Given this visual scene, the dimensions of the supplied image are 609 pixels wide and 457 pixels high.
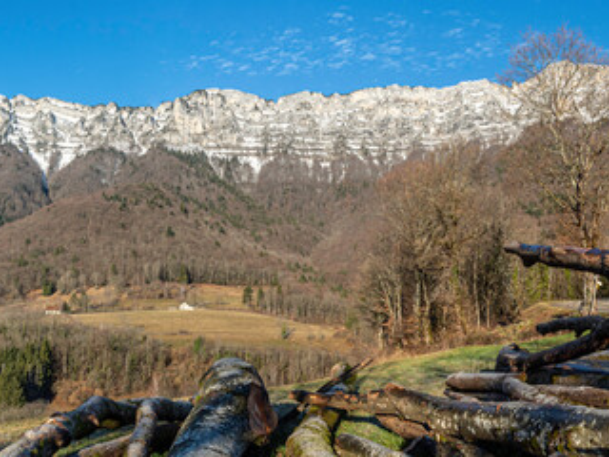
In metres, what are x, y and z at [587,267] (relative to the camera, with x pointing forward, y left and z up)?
(4.40, -2.29, -0.32)

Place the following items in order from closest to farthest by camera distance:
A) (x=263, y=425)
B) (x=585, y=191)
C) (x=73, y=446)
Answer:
(x=263, y=425) → (x=73, y=446) → (x=585, y=191)

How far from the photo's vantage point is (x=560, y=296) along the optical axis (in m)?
45.7

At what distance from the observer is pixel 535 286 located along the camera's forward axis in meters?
41.2

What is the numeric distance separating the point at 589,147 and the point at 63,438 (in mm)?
17621

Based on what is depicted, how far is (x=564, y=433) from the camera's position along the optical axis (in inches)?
131

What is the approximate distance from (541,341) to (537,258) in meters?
12.8

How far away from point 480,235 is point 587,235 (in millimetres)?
9778

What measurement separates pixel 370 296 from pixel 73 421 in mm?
32675

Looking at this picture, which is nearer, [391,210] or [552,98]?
[552,98]

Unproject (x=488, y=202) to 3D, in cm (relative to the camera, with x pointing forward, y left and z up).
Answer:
(3294, -1116, 155)

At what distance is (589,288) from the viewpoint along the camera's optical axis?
2120 cm

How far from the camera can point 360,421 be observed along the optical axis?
629 centimetres

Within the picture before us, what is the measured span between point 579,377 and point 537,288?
3881 cm

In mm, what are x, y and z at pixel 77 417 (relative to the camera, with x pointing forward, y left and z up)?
(5413, 2242, -1874)

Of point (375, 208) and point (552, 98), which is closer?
point (552, 98)

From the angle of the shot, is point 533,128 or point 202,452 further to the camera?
point 533,128

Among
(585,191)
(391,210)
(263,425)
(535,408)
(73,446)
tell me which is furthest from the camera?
(391,210)

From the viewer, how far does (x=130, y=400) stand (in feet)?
20.6

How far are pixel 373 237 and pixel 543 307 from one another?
1256 cm

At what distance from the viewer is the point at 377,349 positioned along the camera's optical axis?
3377 cm

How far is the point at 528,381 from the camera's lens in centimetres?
597

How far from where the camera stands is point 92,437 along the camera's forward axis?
22.5 feet
